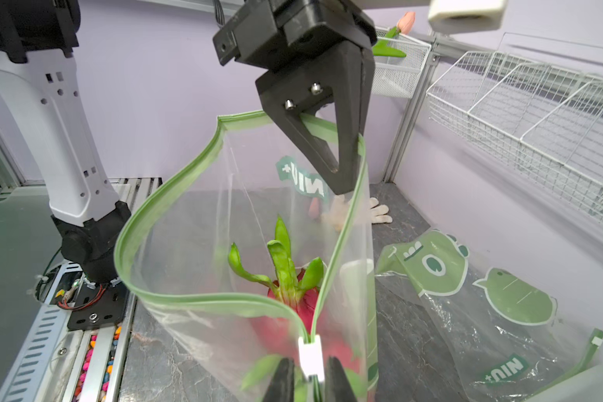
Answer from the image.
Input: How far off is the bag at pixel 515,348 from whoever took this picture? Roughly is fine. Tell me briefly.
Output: Close to 381 mm.
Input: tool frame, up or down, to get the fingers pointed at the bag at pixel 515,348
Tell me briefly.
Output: Move the gripper down.
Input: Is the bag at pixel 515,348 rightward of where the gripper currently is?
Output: Yes.
